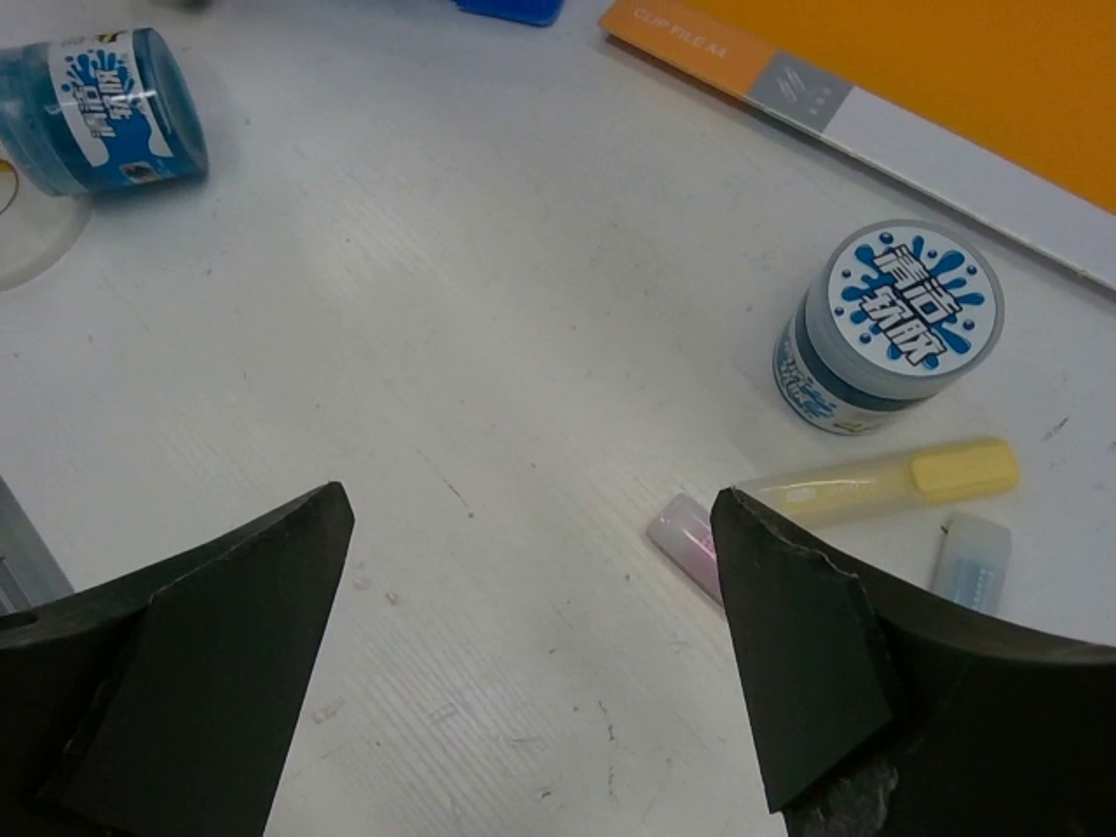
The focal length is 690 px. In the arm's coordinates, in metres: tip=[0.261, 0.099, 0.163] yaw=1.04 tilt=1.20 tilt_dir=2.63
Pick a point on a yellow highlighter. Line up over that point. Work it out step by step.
Yellow highlighter: pixel (973, 469)
Where the gripper would land: (559, 574)
Gap right in the image ≈ 0.169 m
Gap up in the image ≈ 0.040 m
Image right, in the arm's axes = (cos(yaw), sin(yaw)) = (cos(1.04), sin(1.04)) = (0.506, 0.862)
Image up, in the arm's axes = (-sin(yaw), cos(yaw)) = (-0.862, 0.506)
Move = gap right × image right + gap up × image up = 0.169 × (0.506, 0.862) + 0.040 × (-0.862, 0.506) = (0.051, 0.166) m
Goal = tip + move = (0.261, 0.099) + (0.051, 0.166) = (0.312, 0.265) m
Distance to move = √(0.051² + 0.166²) = 0.174 m
Lined up already (within 0.02 m)? 0.174 ≥ 0.02, so no
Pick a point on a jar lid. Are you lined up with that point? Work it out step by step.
Jar lid: pixel (904, 306)
Where the gripper would land: (559, 574)
Gap right in the image ≈ 0.125 m
Gap up in the image ≈ 0.086 m
Image right, in the arm's axes = (cos(yaw), sin(yaw)) = (cos(1.04), sin(1.04)) = (0.506, 0.862)
Image up, in the arm's axes = (-sin(yaw), cos(yaw)) = (-0.862, 0.506)
Move = gap right × image right + gap up × image up = 0.125 × (0.506, 0.862) + 0.086 × (-0.862, 0.506) = (-0.011, 0.151) m
Goal = tip + move = (0.261, 0.099) + (-0.011, 0.151) = (0.250, 0.250) m
Distance to move = √((-0.011)² + 0.151²) = 0.151 m
Lined up (within 0.02 m)? 0.151 ≥ 0.02, so no
